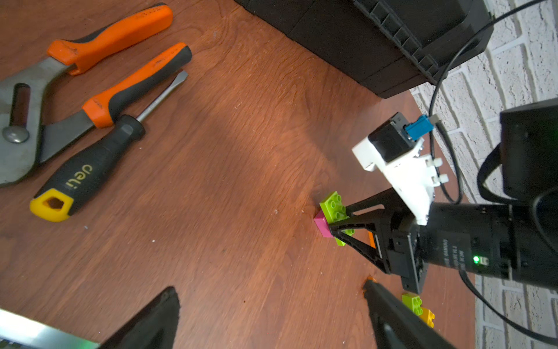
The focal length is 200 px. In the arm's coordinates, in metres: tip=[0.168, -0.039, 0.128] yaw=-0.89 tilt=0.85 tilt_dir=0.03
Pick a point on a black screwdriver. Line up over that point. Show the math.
Black screwdriver: at (80, 177)
Going straight down, the gripper lands at: (204, 253)
Gap right in the picture ≈ -0.093 m
Gap up in the picture ≈ 0.059 m
Picture right, in the arm's axes = (cos(yaw), sin(yaw)) = (cos(-0.89), sin(-0.89)) = (0.629, -0.777)
Picture up, in the arm's axes = (-sin(yaw), cos(yaw)) = (0.777, 0.629)
Move = gap right × picture right + gap up × picture up = -0.093 × (0.629, -0.777) + 0.059 × (0.777, 0.629) = (-0.013, 0.109) m
Target = tip + move = (0.168, -0.039) + (-0.013, 0.109) = (0.155, 0.070) m
Distance to move = √((-0.013)² + 0.109²) = 0.110 m
Lined up already (within 0.02 m)? 0.110 ≥ 0.02, so no
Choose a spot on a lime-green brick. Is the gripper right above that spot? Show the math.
Lime-green brick: at (334, 210)
Going straight down, the gripper lands at: (204, 253)
Gap right in the picture ≈ 0.171 m
Gap up in the picture ≈ 0.040 m
Picture right, in the arm's axes = (cos(yaw), sin(yaw)) = (cos(-0.89), sin(-0.89)) = (0.629, -0.777)
Picture up, in the arm's axes = (-sin(yaw), cos(yaw)) = (0.777, 0.629)
Move = gap right × picture right + gap up × picture up = 0.171 × (0.629, -0.777) + 0.040 × (0.777, 0.629) = (0.139, -0.108) m
Target = tip + move = (0.168, -0.039) + (0.139, -0.108) = (0.307, -0.147) m
Distance to move = √(0.139² + (-0.108)²) = 0.176 m
Lined up (within 0.02 m)? 0.176 ≥ 0.02, so no
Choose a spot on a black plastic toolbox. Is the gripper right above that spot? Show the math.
Black plastic toolbox: at (392, 42)
Going straight down, the gripper lands at: (204, 253)
Gap right in the picture ≈ 0.231 m
Gap up in the picture ≈ 0.270 m
Picture right, in the arm's axes = (cos(yaw), sin(yaw)) = (cos(-0.89), sin(-0.89)) = (0.629, -0.777)
Picture up, in the arm's axes = (-sin(yaw), cos(yaw)) = (0.777, 0.629)
Move = gap right × picture right + gap up × picture up = 0.231 × (0.629, -0.777) + 0.270 × (0.777, 0.629) = (0.355, -0.010) m
Target = tip + move = (0.168, -0.039) + (0.355, -0.010) = (0.523, -0.049) m
Distance to move = √(0.355² + (-0.010)²) = 0.355 m
Lined up (within 0.02 m)? 0.355 ≥ 0.02, so no
